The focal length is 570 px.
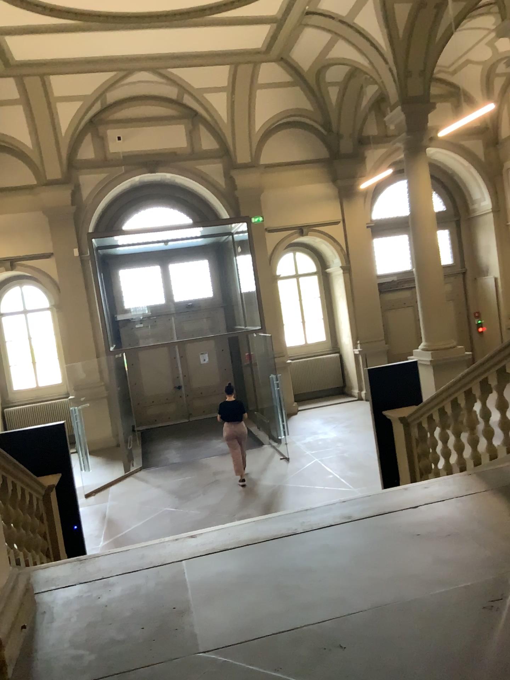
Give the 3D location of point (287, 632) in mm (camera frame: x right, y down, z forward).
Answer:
(141, 1348, 2596)

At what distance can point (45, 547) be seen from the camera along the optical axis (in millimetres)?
4266

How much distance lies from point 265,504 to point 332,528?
3.74ft

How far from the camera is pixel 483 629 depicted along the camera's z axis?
2426 millimetres

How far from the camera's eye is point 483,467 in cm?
430

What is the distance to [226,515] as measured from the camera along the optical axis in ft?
15.5

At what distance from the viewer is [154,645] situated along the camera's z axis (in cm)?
266

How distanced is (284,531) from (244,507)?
43.6 inches

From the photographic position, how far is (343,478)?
195 inches

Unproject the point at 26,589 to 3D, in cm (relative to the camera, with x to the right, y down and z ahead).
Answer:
(-124, 136, 305)

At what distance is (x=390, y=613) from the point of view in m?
2.63

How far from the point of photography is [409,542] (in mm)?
3332

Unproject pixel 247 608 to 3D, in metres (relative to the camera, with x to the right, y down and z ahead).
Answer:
(-0.05, 1.36, 2.84)

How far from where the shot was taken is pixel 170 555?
3594 mm
